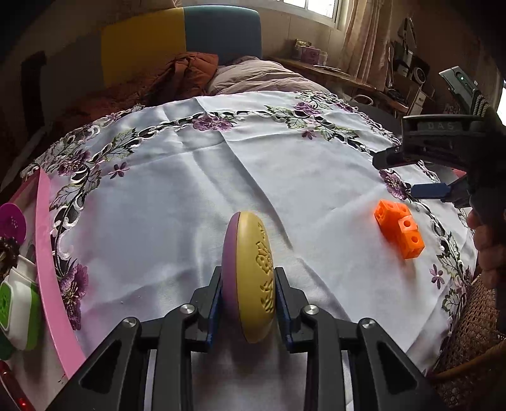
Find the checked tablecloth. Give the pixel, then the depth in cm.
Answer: not in the image
Can you see the white embroidered tablecloth?
Answer: yes
